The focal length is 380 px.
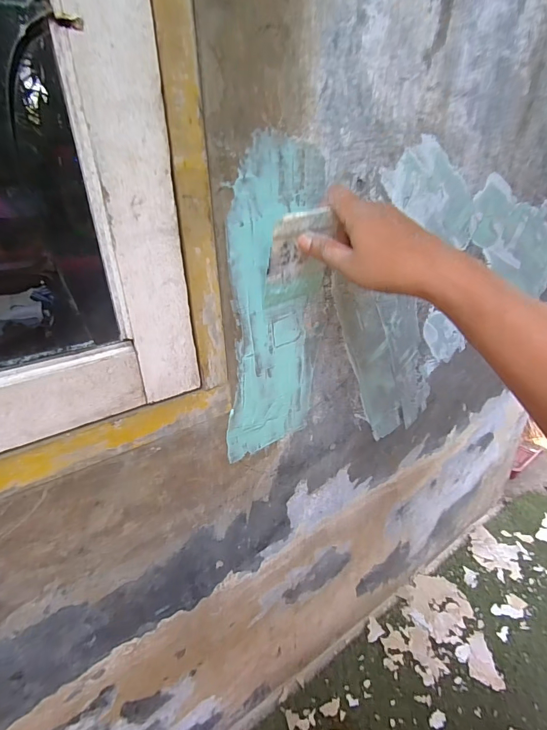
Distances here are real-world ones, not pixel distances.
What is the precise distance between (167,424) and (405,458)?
0.513 meters

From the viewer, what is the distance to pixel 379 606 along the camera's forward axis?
96.3 centimetres

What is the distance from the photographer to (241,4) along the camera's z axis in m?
0.286

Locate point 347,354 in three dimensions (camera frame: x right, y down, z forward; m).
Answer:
(0.101, -0.015, 0.510)

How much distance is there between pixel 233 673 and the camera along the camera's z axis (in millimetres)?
681

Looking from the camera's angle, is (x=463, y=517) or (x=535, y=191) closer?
(x=535, y=191)

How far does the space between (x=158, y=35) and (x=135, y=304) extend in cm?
19.3

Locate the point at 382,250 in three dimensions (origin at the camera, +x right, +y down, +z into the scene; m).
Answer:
(0.085, -0.089, 0.293)

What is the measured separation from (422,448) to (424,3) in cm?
66.2

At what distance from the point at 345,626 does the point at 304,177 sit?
3.183ft

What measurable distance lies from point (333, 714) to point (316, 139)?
1.037 meters

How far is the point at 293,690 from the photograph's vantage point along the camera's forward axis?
818mm

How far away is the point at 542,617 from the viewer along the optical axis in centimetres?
94.0

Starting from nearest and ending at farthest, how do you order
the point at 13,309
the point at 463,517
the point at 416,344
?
the point at 416,344
the point at 463,517
the point at 13,309

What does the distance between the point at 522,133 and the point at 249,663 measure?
0.993 metres

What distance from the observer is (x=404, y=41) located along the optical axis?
14.86 inches

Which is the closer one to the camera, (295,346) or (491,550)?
(295,346)

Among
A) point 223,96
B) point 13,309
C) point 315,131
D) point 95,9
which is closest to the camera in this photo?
point 95,9

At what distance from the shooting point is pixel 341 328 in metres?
0.482

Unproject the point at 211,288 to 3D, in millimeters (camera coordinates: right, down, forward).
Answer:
(-59, -74, 360)

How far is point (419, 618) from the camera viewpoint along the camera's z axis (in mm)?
937

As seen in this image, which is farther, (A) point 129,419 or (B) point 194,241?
(A) point 129,419

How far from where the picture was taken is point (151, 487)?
0.417 m
